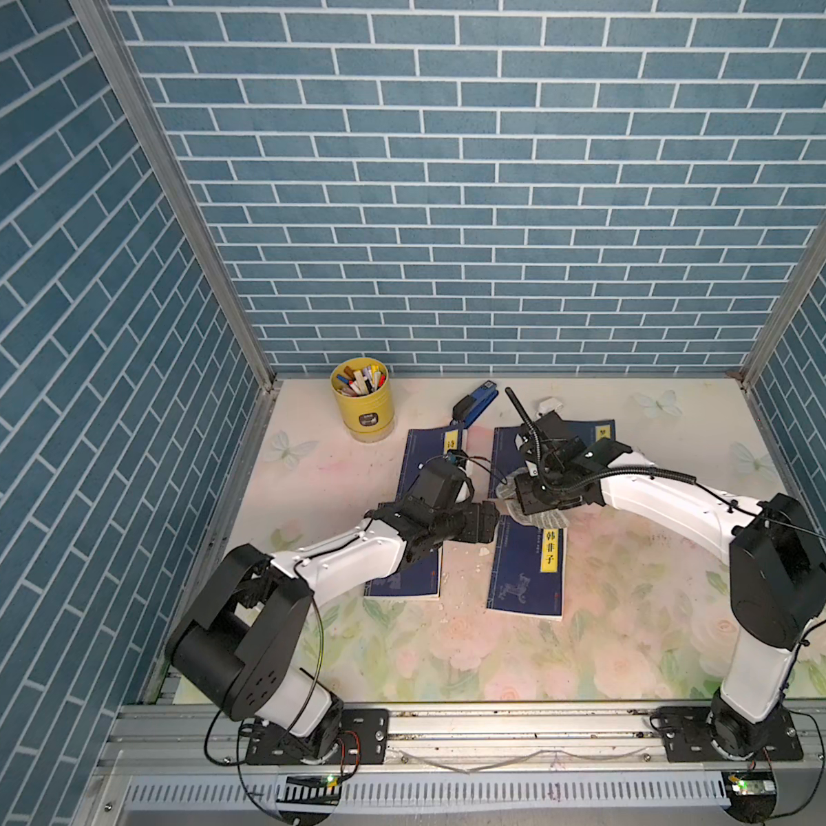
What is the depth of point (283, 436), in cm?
112.0
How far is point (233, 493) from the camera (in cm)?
106.2
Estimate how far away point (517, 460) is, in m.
1.06
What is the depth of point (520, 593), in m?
0.88
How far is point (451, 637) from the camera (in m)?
0.85
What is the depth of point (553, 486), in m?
0.68
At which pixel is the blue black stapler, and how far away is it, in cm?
(466, 411), 110.8 cm
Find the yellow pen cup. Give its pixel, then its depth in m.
(365, 400), 1.004 m
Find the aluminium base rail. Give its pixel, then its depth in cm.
(408, 738), 76.4 cm
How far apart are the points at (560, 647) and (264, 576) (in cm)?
53.4
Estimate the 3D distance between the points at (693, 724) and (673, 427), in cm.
59.7
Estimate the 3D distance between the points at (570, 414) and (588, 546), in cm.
32.9
